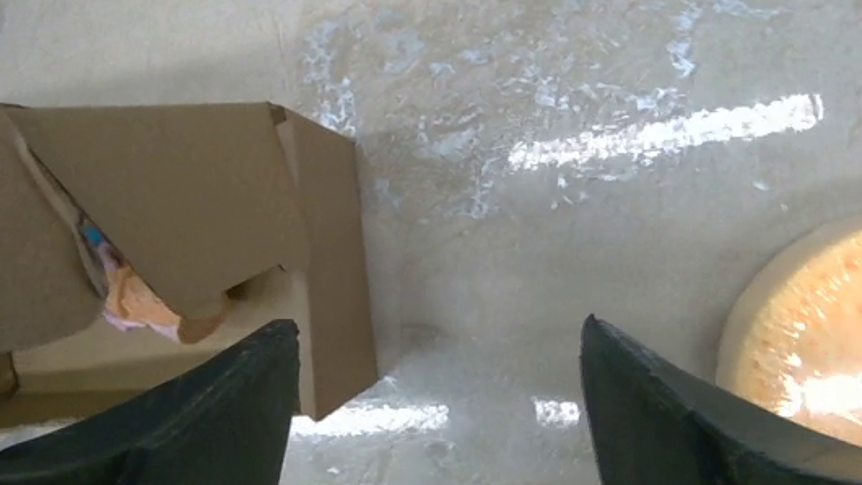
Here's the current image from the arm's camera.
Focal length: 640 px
To push the orange disc at (x=853, y=345) aside, should the gripper travel along the right or left part of the frame? Return JSON.
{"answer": "right"}

Would a person facing the camera need to reach to their left to get the orange disc at (x=853, y=345)? Return JSON.
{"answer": "yes"}

A vertical line starts at the photo's centre and slides sideways. To reach a side edge without ever crossing the box at (x=171, y=214), which way should it slide, right or left? Return JSON.
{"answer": "right"}

